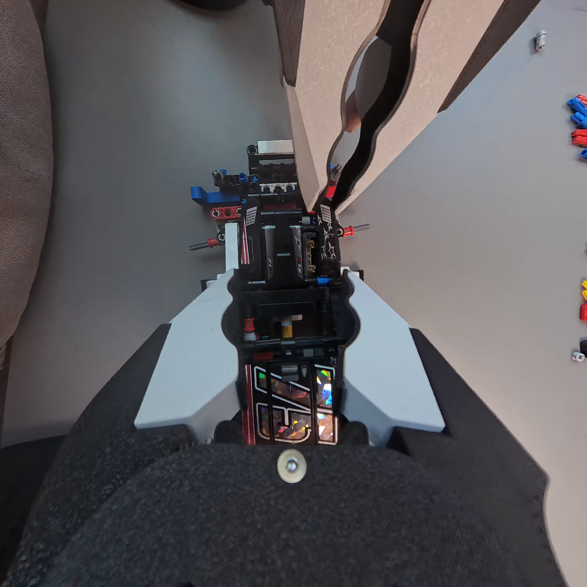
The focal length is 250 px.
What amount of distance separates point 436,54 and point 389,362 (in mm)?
108

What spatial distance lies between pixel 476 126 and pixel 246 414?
0.267 metres

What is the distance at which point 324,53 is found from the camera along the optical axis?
83 millimetres

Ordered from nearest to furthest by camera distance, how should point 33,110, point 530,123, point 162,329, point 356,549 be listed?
point 356,549
point 162,329
point 33,110
point 530,123

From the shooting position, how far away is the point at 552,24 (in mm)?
186

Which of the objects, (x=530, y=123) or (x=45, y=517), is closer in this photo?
(x=45, y=517)

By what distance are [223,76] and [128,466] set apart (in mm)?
234

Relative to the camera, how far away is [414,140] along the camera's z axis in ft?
0.632

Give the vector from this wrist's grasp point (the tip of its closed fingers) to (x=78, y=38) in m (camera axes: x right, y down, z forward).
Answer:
(-0.150, -0.164, 0.019)

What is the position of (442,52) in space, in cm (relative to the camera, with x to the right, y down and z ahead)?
(5.3, -8.5, 8.7)

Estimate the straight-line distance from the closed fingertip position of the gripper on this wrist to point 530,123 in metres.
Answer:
0.226

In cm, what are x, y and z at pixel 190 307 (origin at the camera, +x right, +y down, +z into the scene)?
(-4.2, 0.6, 10.0)

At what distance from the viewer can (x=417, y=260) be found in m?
0.204

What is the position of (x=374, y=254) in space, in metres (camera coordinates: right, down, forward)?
(0.066, -0.032, 0.202)

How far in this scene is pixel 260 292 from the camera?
0.486 ft

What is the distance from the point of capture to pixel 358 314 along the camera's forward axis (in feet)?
0.322

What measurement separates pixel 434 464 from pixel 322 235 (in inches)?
4.62

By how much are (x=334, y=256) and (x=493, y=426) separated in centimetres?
10.7

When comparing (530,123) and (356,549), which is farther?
(530,123)

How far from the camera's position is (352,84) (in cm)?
18.2

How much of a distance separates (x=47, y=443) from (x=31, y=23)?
29.6cm

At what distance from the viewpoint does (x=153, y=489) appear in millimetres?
46

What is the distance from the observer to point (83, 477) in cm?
5.1

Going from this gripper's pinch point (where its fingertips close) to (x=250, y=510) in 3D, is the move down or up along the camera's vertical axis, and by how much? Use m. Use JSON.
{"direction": "down", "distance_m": 0.053}

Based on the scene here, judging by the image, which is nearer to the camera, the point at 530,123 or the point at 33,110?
the point at 33,110

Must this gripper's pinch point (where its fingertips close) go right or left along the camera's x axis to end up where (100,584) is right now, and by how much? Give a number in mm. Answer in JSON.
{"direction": "left", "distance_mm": 29}

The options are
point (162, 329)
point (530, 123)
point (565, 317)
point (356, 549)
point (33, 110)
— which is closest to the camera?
point (356, 549)
